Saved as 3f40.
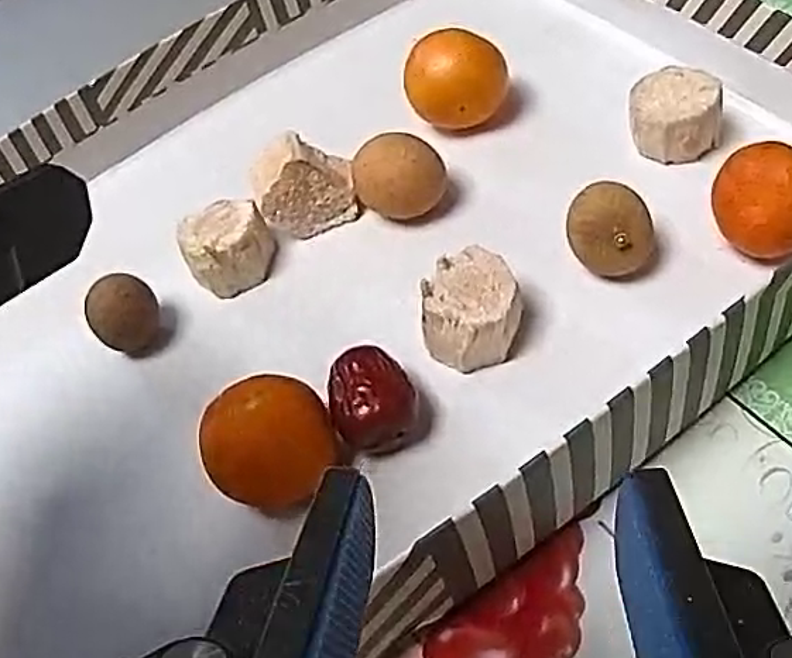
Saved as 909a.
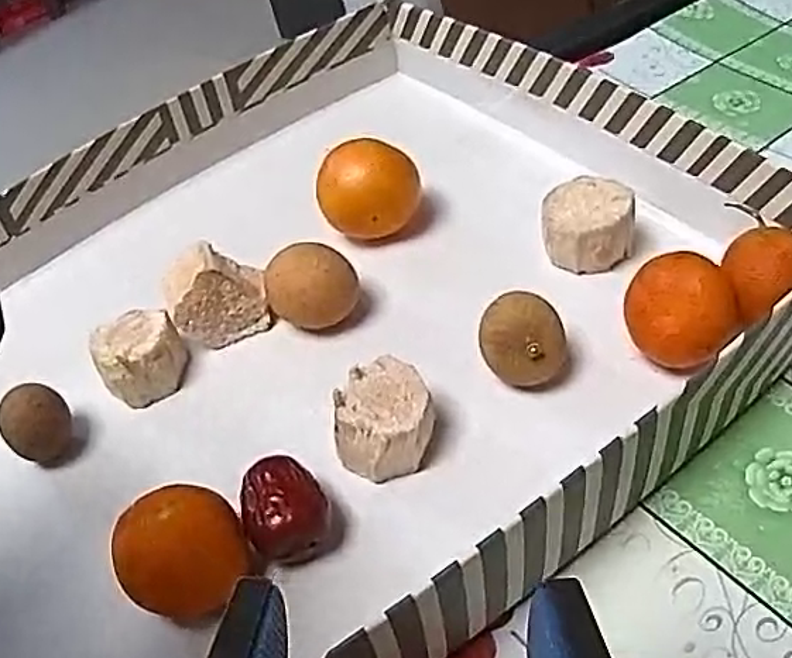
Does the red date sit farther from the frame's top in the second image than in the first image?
yes
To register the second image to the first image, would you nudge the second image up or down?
up
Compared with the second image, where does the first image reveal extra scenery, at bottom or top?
bottom
